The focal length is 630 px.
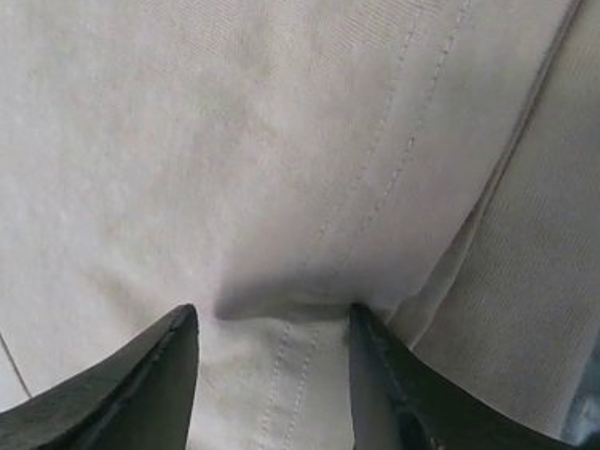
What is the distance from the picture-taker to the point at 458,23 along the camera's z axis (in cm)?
11.7

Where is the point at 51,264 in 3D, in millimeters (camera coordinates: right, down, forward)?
(-75, 12, 188)

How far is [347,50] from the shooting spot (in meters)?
0.127

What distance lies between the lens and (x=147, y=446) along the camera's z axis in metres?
0.100

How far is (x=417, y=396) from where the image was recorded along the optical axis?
3.53 inches

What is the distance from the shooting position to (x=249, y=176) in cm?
14.7

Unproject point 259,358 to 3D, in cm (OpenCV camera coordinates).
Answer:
(-1.1, 3.6, 16.8)

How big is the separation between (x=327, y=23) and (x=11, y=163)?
4.20 inches

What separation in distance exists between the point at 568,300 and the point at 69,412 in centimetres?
9.9

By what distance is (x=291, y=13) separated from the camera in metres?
0.129

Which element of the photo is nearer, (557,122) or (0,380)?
(557,122)

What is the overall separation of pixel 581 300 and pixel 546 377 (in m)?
0.021

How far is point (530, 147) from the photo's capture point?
120 millimetres

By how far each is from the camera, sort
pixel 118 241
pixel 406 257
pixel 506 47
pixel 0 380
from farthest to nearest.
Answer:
pixel 0 380, pixel 118 241, pixel 406 257, pixel 506 47

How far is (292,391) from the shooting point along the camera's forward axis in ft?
0.550

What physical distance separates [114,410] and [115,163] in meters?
0.093

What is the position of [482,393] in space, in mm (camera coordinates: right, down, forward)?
(42, 39, 144)

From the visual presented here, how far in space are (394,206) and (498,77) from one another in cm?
3.3

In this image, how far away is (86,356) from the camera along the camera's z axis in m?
0.198

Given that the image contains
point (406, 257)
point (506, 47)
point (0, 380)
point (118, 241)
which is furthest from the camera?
point (0, 380)

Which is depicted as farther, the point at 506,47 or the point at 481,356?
the point at 481,356

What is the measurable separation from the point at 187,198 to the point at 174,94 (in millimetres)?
26

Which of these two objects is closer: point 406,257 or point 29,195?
point 406,257
